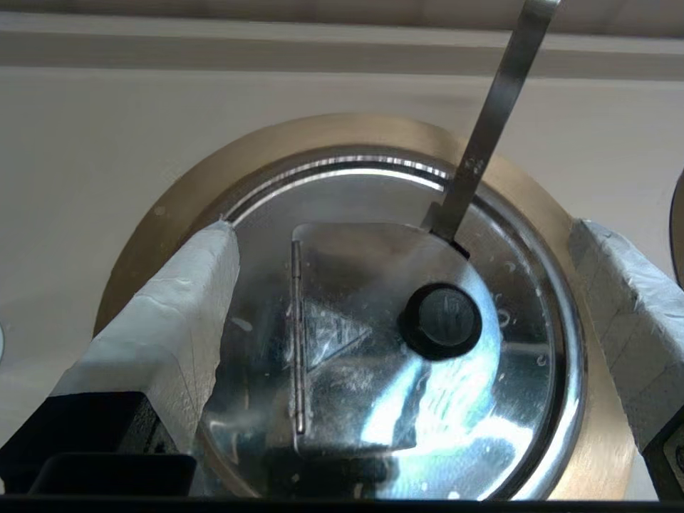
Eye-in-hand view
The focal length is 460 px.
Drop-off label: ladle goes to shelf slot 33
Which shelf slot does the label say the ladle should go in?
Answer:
The label says the ladle goes in shelf slot 33.
is the surface at [566, 135] nearer to camera compared to the knob near [443, 322]
True or false?
Answer:
false
Please report the distance between the lens and the lid near [407, 400]. Use mm. Don't use digits.
Answer:
two hundred forty-two millimetres
For this image, is the camera closer to the surface at [241, 159] or not, when compared with the surface at [411, 359]? True or false?
Answer:
false
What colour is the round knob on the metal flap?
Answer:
The knob is black.
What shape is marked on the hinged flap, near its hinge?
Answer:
a triangle
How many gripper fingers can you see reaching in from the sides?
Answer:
two
